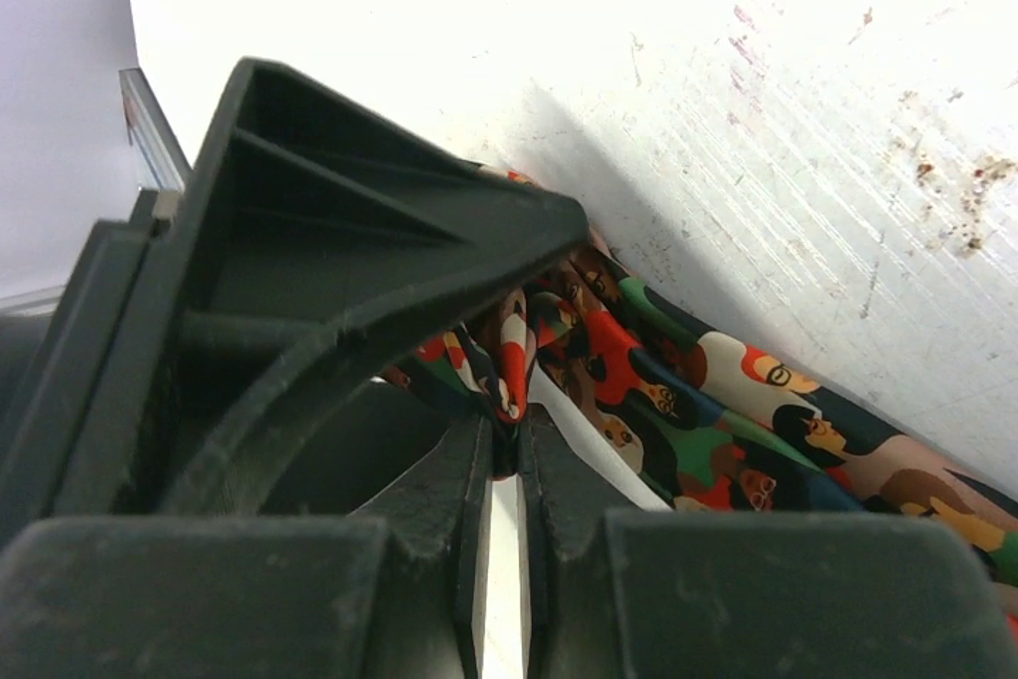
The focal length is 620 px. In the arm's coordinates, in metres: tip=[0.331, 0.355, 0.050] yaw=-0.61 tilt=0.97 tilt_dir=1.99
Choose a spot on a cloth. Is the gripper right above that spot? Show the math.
Cloth: pixel (731, 432)
Going straight down, the gripper lands at: (573, 384)
Error right in the image ≈ 0.045 m
Error up in the image ≈ 0.007 m, after correcting for the viewing angle (in raw pixels, the point is below the landing spot)
Image right, in the arm's axes = (cos(yaw), sin(yaw)) = (cos(-0.61), sin(-0.61)) = (0.820, -0.573)
Image up, in the arm's axes = (-sin(yaw), cos(yaw)) = (0.573, 0.820)
Move = error right × image right + error up × image up = 0.045 × (0.820, -0.573) + 0.007 × (0.573, 0.820) = (0.041, -0.020) m
Target = tip + move = (0.331, 0.355) + (0.041, -0.020) = (0.372, 0.335) m
Length of the move = √(0.041² + (-0.020)²) = 0.046 m
Lined up (within 0.02 m)? 0.046 ≥ 0.02, so no
